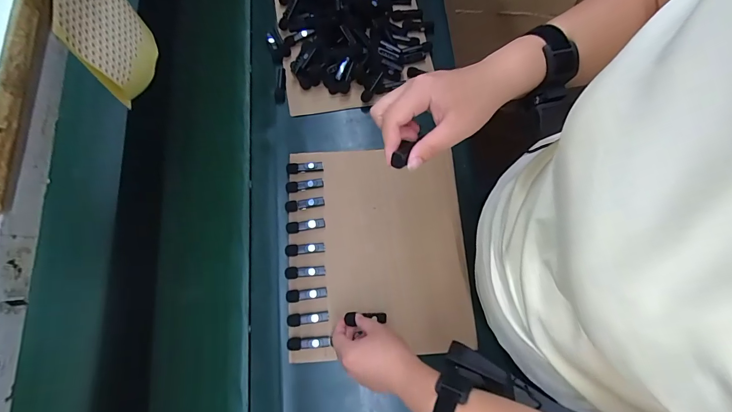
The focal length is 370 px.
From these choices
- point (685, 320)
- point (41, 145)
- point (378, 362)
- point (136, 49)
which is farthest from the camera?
point (378, 362)

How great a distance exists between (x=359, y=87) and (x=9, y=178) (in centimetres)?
57.1

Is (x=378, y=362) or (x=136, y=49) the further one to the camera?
(x=378, y=362)

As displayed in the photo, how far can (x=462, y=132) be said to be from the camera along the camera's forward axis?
322mm

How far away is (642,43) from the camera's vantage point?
233 mm

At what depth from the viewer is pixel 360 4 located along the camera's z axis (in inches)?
27.98

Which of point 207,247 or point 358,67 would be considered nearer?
point 358,67

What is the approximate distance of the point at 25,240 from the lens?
0.706 ft

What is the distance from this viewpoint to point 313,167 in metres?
0.649

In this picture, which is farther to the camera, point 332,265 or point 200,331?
point 200,331

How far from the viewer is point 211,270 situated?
0.759 metres

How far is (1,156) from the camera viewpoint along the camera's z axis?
19.8cm

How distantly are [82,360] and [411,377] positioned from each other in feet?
2.014

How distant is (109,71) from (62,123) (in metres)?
0.421

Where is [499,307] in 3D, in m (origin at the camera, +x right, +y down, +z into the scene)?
(0.157, 0.118, 0.433)

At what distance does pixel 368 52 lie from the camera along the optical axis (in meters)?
0.704

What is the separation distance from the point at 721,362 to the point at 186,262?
2.593 ft

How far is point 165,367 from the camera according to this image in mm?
703

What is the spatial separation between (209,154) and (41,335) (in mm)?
418

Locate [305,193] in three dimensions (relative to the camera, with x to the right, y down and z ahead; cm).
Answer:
(-10.7, -2.3, 63.9)

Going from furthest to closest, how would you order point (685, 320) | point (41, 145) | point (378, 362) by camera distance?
1. point (378, 362)
2. point (41, 145)
3. point (685, 320)

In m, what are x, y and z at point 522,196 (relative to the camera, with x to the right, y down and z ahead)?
(0.168, -0.011, 0.392)

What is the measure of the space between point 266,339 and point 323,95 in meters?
0.450
